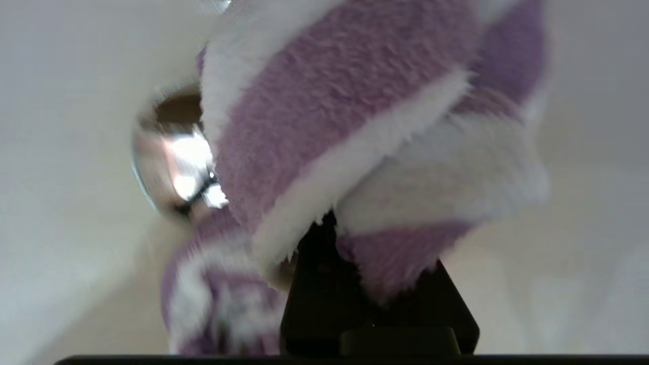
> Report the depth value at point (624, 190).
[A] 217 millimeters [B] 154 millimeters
B
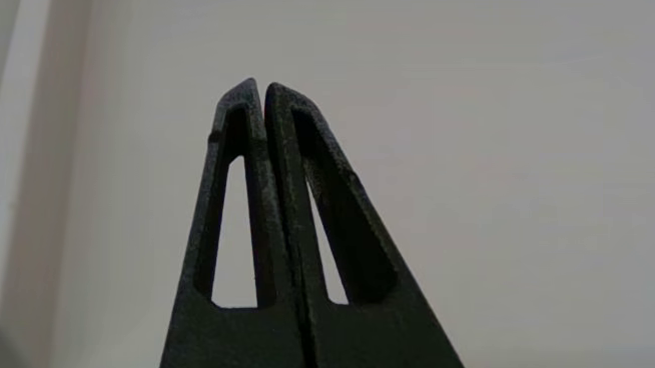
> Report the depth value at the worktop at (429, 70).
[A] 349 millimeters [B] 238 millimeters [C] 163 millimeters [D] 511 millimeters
A
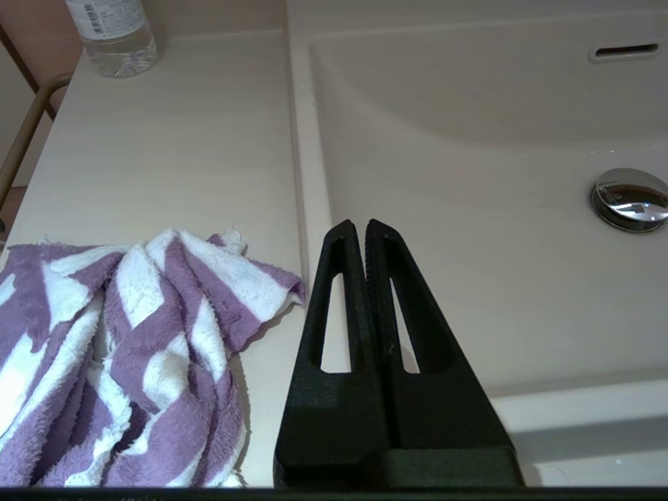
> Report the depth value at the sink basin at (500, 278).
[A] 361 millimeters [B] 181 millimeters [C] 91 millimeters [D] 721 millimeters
A
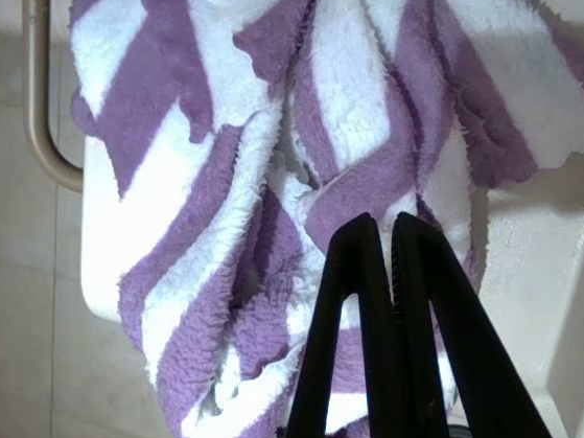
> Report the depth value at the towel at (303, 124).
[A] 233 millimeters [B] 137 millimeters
A
